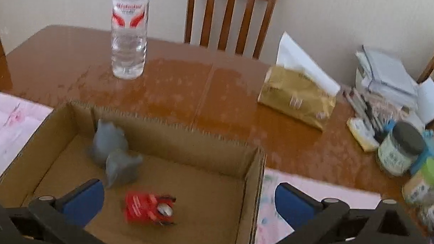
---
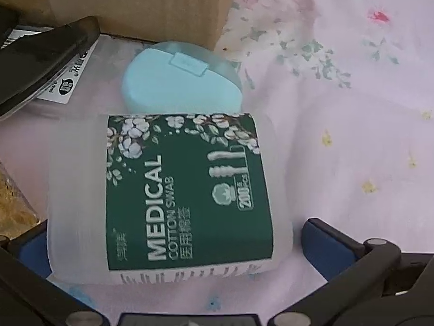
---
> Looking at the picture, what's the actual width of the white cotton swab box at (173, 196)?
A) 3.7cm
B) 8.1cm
B
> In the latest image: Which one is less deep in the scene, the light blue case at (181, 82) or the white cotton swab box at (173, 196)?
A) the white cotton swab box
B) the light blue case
A
